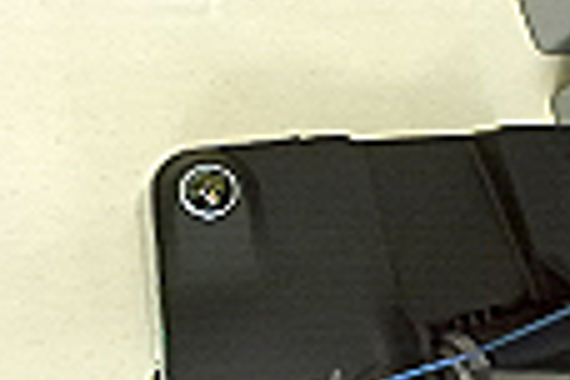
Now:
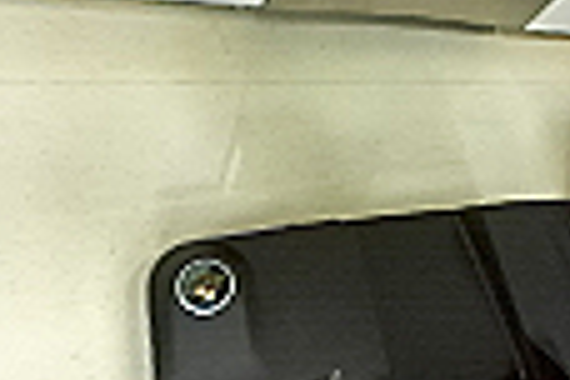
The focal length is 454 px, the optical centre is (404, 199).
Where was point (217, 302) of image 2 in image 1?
[221, 207]
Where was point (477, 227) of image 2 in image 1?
[491, 151]
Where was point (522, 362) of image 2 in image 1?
[532, 282]
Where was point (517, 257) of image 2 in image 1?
[531, 180]
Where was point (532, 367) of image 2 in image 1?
[542, 287]
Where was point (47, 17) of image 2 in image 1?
out of view
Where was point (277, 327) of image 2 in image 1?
[282, 235]
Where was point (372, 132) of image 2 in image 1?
[387, 63]
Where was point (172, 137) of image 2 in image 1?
[183, 63]
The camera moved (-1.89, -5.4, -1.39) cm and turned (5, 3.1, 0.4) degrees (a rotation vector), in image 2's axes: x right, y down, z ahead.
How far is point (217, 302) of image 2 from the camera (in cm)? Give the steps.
In image 1: (221, 207)
Lens distortion: small
With the camera's turn undone = (221, 207) rotated by (-5, -3.1, -0.4) degrees = (191, 249)
Disparity in y = 249 − 302 = -53 px
Pixels from centre = 249 − 199 = 50 px
Depth = (focal length × move down − pixels from centre × move ahead) ÷ disparity = (454 × (-5.4) − 50 × (-1.39)) ÷ (-53) = (-2451.6 − (-69.5)) ÷ (-53) = -2382.1 ÷ (-53) = 44.9 cm
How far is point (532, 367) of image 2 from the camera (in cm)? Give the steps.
In image 1: (542, 287)
Lens distortion: small
With the camera's turn undone = (542, 287) rotated by (-5, -3.1, -0.4) degrees = (519, 326)
Disparity in y = 326 − 367 = -41 px
Pixels from centre = 326 − 199 = 127 px
Depth = (focal length × move down − pixels from centre × move ahead) ÷ disparity = (454 × (-5.4) − 127 × (-1.39)) ÷ (-41) = (-2451.6 − (-176.53)) ÷ (-41) = -2275.07 ÷ (-41) = 55.5 cm
